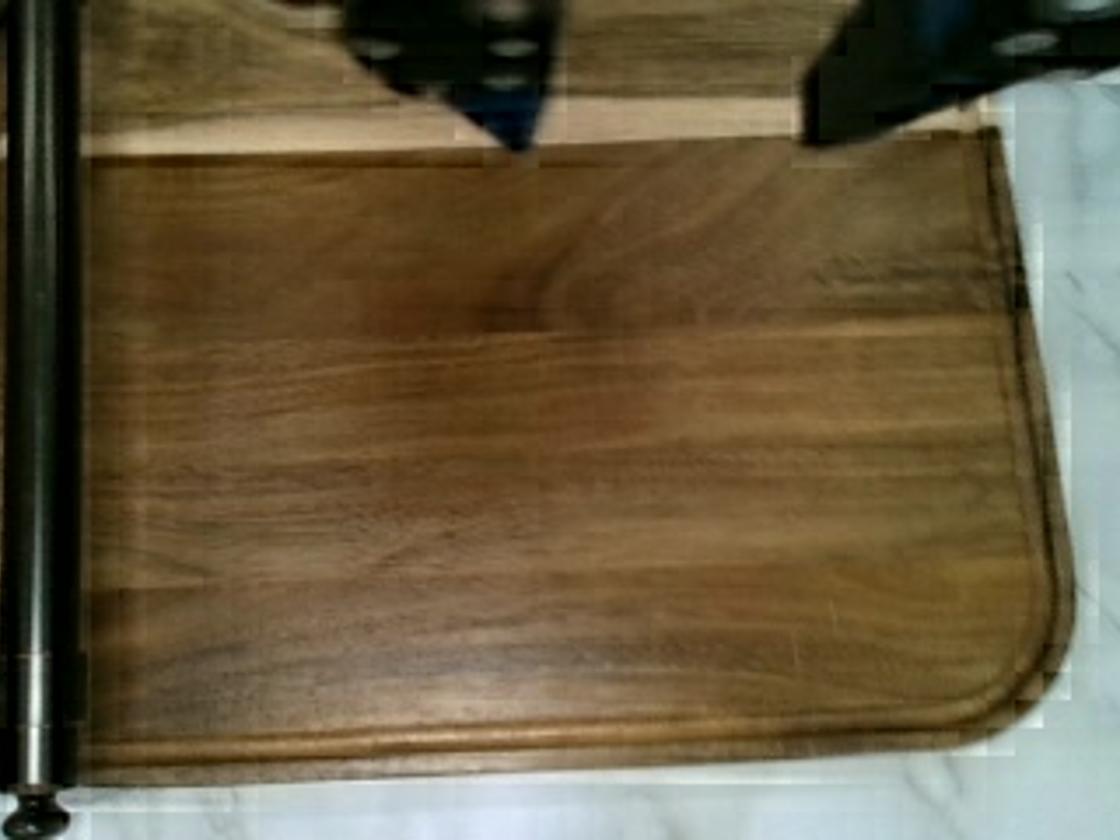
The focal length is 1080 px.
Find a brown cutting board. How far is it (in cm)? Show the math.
Position in the image: (568, 435)
Edges: (563, 152), (581, 764)
Size in the image = sqrt((581 - 563)^2 + (764 - 152)^2) = 612 px
True size: about 22.0 cm
Distance from the camera = focal length * true size / size in the image = 1080 * 22.0 / 612 = 38.8 cm
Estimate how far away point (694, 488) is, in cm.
38.0
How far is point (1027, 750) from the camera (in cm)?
37.3
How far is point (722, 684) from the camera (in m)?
0.37
